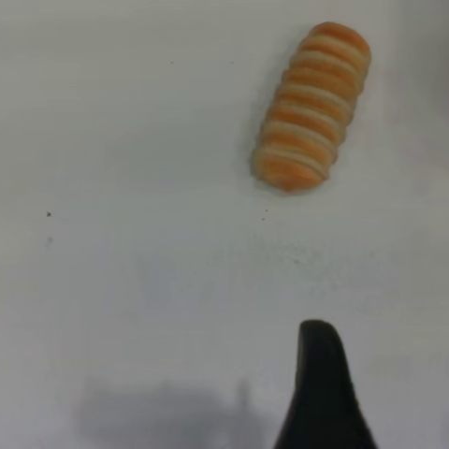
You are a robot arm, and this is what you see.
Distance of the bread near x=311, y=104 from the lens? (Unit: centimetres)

44.7 cm

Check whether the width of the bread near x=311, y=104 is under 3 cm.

no

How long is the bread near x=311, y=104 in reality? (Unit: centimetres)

14.8 cm

